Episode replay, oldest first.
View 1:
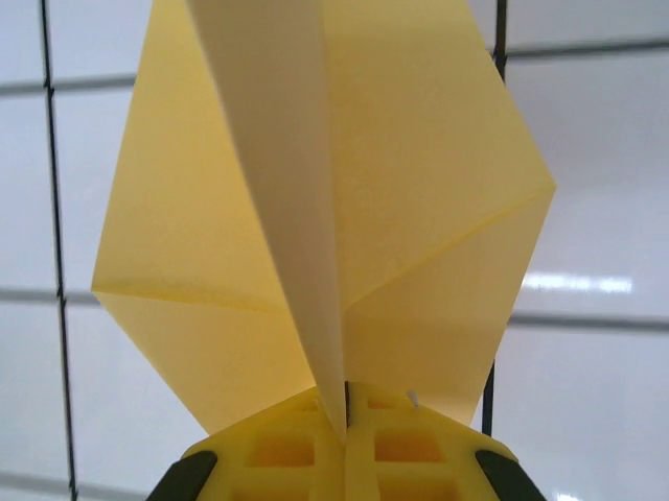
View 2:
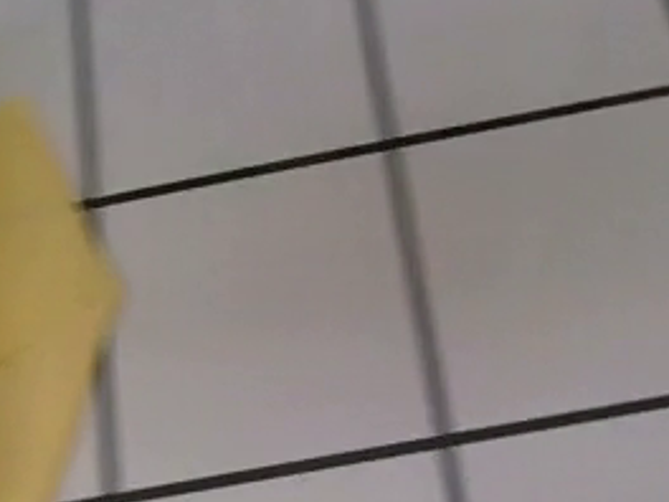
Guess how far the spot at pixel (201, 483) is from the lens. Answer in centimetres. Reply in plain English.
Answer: The spot at pixel (201, 483) sits about 29.0 centimeters away.
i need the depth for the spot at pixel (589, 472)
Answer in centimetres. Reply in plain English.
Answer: Maybe 27.4 centimeters.
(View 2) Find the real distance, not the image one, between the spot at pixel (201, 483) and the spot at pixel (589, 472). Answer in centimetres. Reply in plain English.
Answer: Roughly 11.2 centimeters in a straight line.
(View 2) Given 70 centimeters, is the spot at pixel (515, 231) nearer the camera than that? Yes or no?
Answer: yes
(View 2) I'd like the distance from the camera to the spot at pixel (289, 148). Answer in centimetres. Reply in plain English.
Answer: It's about 33.3 centimeters away.
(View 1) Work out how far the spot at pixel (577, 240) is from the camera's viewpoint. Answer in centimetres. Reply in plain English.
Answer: 15.3 centimeters from the camera.
